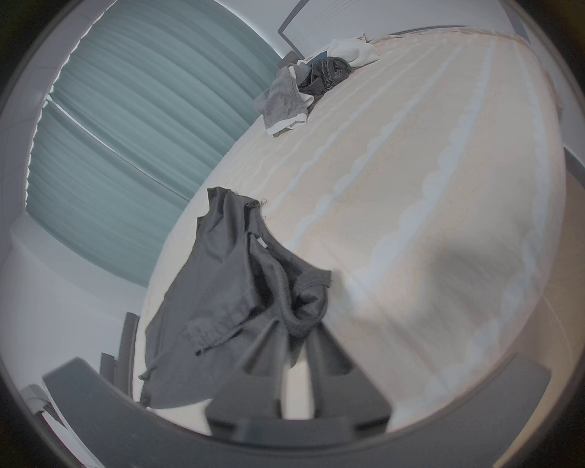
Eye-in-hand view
What distance is there between the spot at column 264, row 271 and the spot at column 273, row 164?
a. 0.216 metres
b. 0.421 metres
c. 0.817 metres
Answer:
a.
What distance is there between the spot at column 154, row 184 and the spot at column 427, row 193?
a. 6.903 metres
b. 2.955 metres
c. 4.516 metres
d. 1.933 metres
Answer:
d.
What distance is there between the spot at column 426, row 151 and the spot at column 402, row 273?
a. 0.200 metres
b. 0.103 metres
c. 0.388 metres
d. 0.753 metres
Answer:
b.
Distance of the spot at column 402, row 273 from camera < 0.032 metres?
a. Yes
b. No
Answer:
b.
Check whether the distance from the camera to the spot at column 154, row 184 is below 2 metres.
a. Yes
b. No
Answer:
a.
Judging by depth only, is the spot at column 427, row 193 nearer to the viewer than the spot at column 361, row 169?
a. No
b. Yes
Answer:
b.
